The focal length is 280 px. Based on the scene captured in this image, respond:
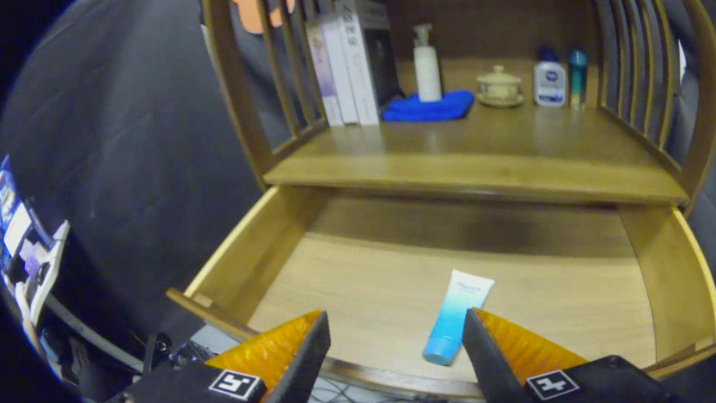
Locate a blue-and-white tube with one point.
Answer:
[457,315]

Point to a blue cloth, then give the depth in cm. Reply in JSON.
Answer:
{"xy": [428, 106], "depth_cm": 43.0}

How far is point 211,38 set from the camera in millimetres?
239

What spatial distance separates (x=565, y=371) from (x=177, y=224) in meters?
1.160

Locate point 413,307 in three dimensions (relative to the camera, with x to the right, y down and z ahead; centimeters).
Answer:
(5.6, 13.1, 27.4)

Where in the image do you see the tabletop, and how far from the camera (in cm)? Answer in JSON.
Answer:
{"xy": [480, 172], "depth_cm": 25.9}

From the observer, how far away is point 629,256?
21.2cm

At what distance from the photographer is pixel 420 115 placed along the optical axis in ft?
1.398

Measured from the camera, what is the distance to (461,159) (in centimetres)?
29.1

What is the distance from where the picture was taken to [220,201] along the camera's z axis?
1021mm

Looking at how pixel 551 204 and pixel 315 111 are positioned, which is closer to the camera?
pixel 551 204

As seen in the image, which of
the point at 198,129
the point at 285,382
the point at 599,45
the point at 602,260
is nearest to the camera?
the point at 285,382

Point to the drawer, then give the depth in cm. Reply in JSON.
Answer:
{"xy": [247, 253], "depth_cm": 32.0}

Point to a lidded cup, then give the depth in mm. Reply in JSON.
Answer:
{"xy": [499, 87], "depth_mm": 393}

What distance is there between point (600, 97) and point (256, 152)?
0.618 metres

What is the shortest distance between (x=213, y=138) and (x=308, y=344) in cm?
105.3

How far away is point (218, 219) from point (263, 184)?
0.805 metres

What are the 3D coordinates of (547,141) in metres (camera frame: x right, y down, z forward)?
(0.239, -0.092, 0.288)

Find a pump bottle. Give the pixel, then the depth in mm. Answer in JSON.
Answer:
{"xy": [428, 64], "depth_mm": 445}

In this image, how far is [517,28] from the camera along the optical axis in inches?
13.86

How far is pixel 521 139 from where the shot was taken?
305mm

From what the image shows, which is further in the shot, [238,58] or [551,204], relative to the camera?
[551,204]

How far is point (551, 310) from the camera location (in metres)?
0.210
